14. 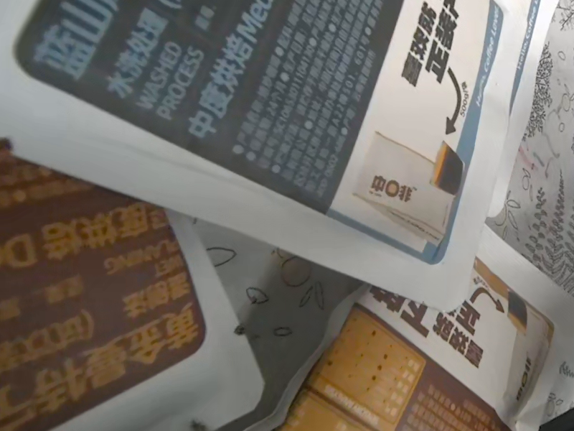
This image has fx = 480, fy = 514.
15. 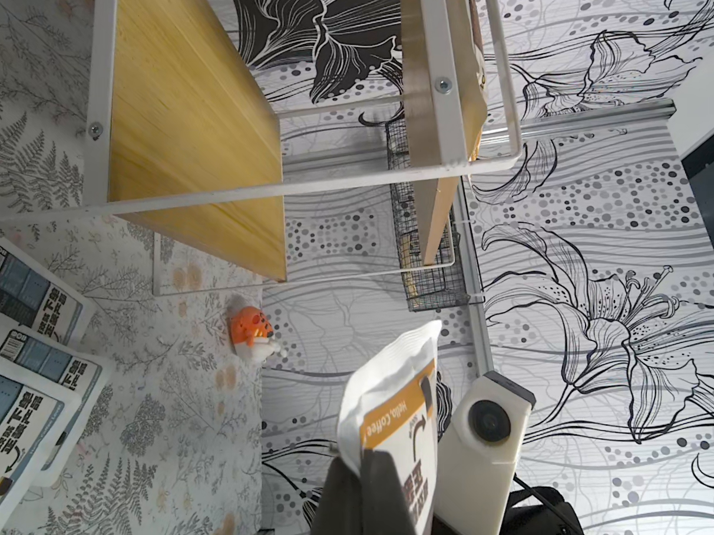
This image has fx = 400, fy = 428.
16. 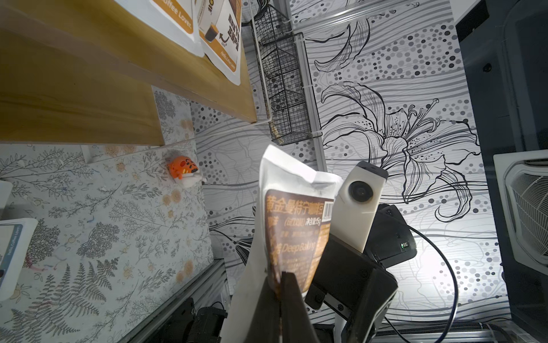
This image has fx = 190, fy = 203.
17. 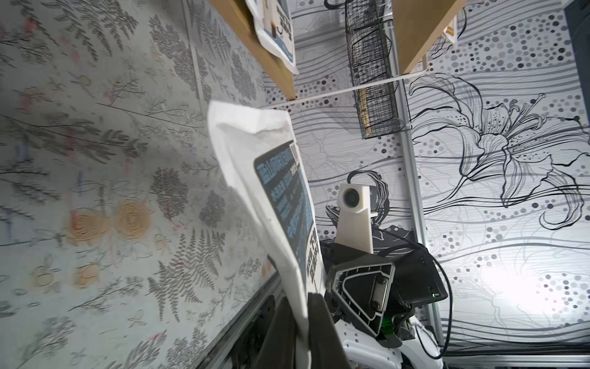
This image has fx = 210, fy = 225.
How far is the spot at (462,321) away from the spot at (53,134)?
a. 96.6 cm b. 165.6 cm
a
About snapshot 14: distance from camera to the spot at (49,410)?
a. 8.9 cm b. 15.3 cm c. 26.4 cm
a
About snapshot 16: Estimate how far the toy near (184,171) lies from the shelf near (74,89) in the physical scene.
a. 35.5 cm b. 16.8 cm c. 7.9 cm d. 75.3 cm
a
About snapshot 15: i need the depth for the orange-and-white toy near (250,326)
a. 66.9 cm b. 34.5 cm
a
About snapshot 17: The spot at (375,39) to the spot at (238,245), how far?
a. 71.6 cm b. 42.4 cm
a
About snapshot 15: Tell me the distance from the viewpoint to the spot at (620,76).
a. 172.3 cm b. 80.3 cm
b
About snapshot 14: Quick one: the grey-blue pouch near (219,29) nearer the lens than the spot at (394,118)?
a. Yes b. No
a
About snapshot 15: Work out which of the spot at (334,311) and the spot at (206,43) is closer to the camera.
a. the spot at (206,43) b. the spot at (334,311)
a
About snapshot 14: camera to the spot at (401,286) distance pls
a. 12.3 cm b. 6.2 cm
a
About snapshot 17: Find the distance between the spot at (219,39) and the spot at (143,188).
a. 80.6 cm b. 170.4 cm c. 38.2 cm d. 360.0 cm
c
